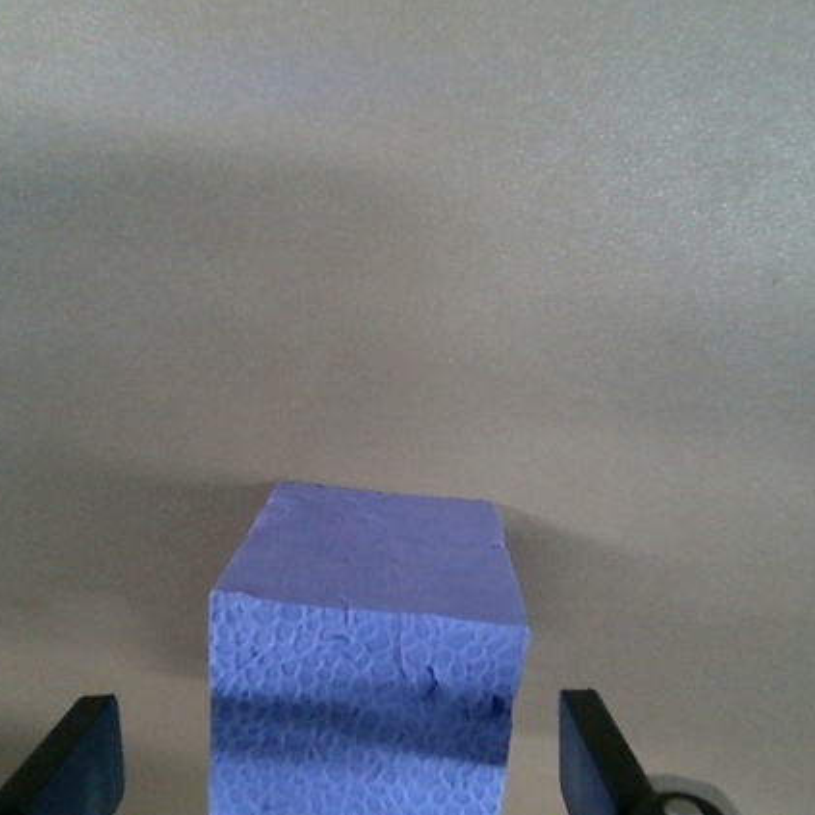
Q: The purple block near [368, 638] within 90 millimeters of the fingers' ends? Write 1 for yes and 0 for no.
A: 1
